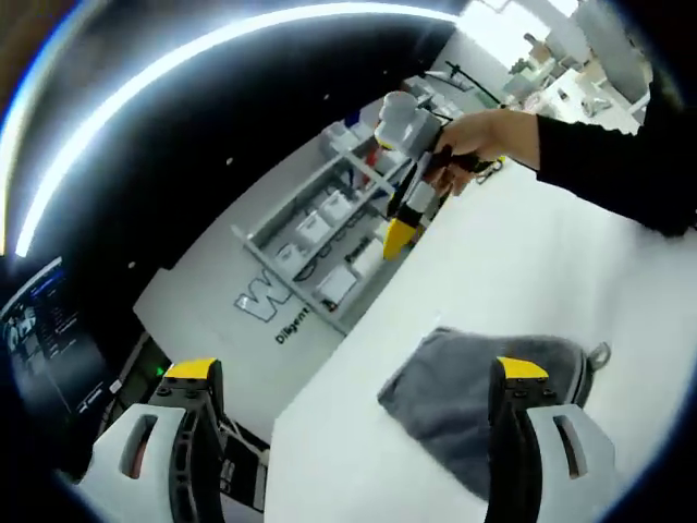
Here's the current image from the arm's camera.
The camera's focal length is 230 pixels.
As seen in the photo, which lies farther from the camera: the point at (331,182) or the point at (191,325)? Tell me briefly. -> The point at (331,182) is the farther one.
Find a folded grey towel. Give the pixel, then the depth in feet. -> (457,381), 1 ft
